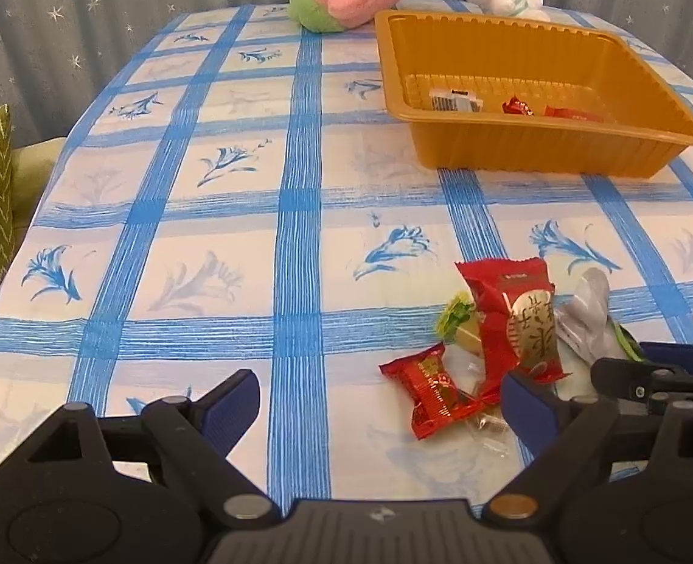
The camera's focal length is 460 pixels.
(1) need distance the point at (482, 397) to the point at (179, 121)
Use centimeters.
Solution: 35.2 centimeters.
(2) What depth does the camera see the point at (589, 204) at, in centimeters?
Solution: 30.1 centimeters.
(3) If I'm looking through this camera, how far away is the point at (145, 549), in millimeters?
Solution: 50 millimeters.
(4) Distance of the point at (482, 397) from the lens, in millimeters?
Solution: 192 millimeters.
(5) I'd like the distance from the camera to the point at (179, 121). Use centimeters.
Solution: 38.4 centimeters.
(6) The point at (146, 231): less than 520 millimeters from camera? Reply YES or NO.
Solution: YES.
